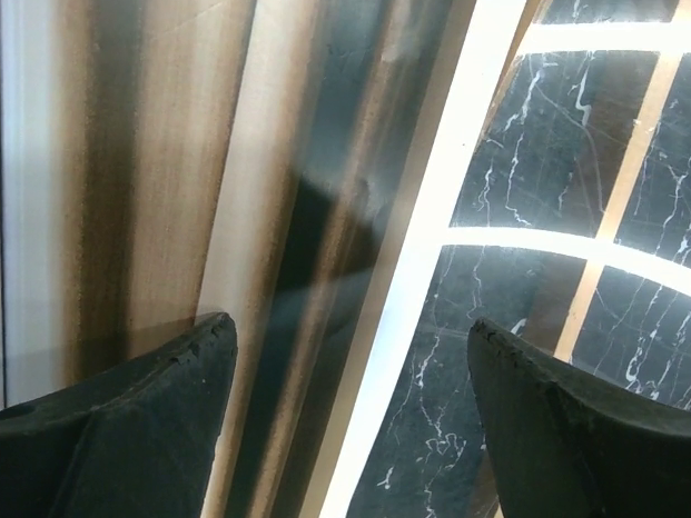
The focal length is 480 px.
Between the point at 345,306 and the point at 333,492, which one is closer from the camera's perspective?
the point at 345,306

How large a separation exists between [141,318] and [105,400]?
0.186 feet

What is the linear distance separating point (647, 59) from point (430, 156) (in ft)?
0.381

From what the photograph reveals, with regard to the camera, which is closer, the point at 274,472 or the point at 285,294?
the point at 285,294

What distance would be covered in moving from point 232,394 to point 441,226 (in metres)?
0.093

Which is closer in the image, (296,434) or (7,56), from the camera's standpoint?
(7,56)

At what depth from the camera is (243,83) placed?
0.393ft

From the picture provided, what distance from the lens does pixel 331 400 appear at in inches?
7.33

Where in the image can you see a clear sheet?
(517, 245)

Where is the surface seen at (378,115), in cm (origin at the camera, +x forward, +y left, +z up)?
(14.1, -1.0, 4.2)

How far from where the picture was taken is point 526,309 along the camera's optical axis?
0.233m

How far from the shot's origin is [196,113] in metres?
0.118

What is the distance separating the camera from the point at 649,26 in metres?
0.187

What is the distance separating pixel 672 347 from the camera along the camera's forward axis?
34.8cm

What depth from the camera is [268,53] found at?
12.0 centimetres

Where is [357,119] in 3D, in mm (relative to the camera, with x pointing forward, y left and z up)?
(139, -4, 40)

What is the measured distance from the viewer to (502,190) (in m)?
0.188

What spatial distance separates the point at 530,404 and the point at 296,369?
0.095 m
